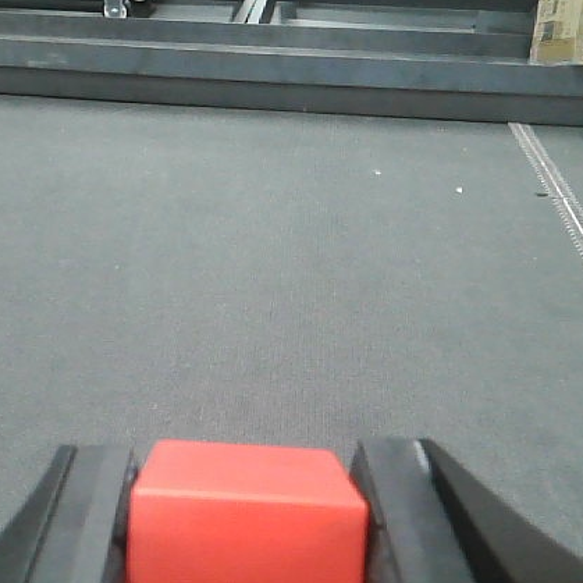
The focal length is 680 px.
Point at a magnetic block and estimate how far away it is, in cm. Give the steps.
Location: (246, 533)
Edge pixels: (128, 549), (363, 549)
Span in the image = 363 - 128 = 235 px
Real span ~ 3.2 cm
Depth = focal length * real span / span in the image = 680 * 3.2 / 235 = 9.3 cm
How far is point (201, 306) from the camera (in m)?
0.591
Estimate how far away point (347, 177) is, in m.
0.793
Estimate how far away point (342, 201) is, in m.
0.747
